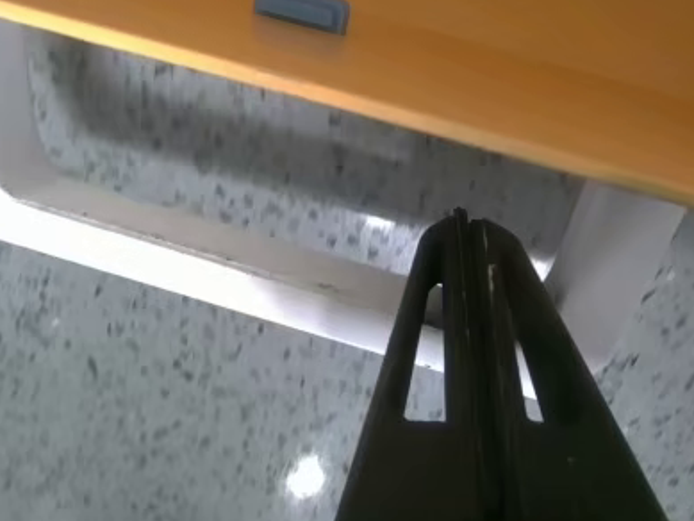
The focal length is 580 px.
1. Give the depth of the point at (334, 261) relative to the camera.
About 13.7 centimeters
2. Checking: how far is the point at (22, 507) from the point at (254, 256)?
About 19.4 centimeters
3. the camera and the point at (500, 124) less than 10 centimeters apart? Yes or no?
Yes
